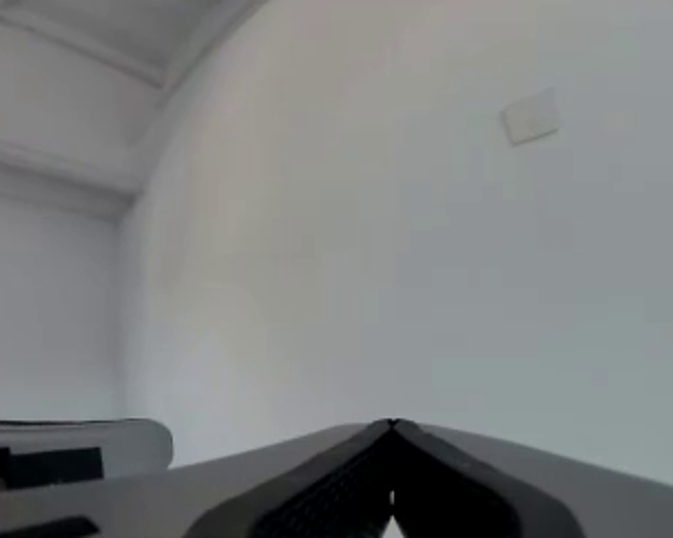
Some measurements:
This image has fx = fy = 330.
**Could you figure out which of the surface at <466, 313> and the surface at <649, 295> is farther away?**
The surface at <466, 313>.

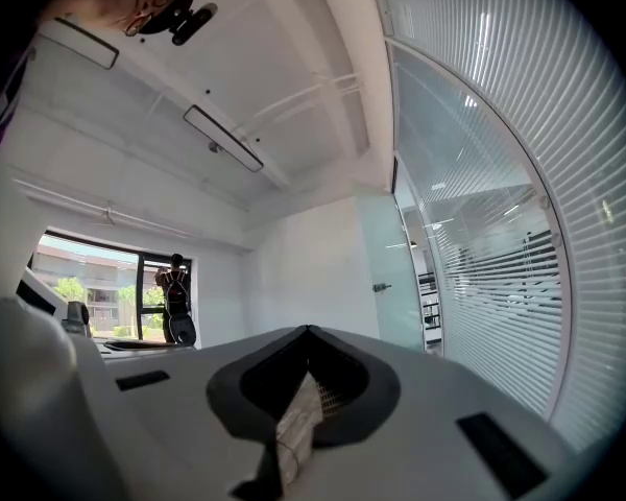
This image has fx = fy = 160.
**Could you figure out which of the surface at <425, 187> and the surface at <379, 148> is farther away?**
The surface at <379, 148>.

